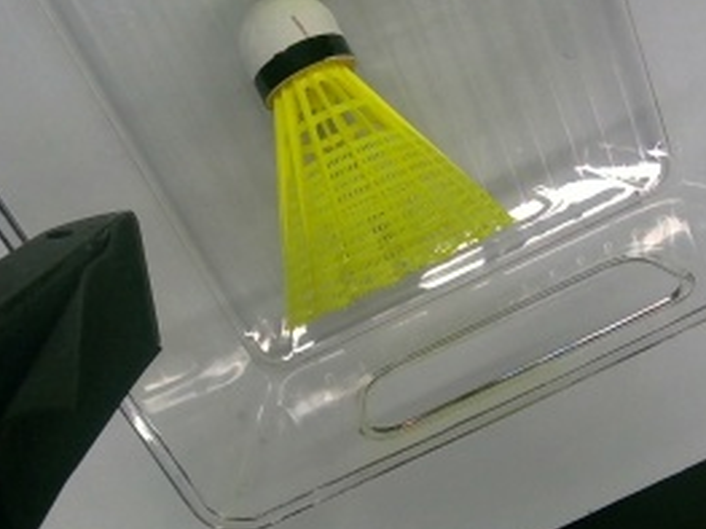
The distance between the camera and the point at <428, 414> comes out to 20.8 cm.
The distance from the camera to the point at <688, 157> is 18.4 cm.
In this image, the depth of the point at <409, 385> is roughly 20.4 cm.
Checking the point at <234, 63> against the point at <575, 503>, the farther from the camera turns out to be the point at <575, 503>.
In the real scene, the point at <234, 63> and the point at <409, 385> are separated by 11.8 cm, point to point.
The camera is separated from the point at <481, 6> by 16.9 cm.
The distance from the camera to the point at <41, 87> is 17.3 cm.
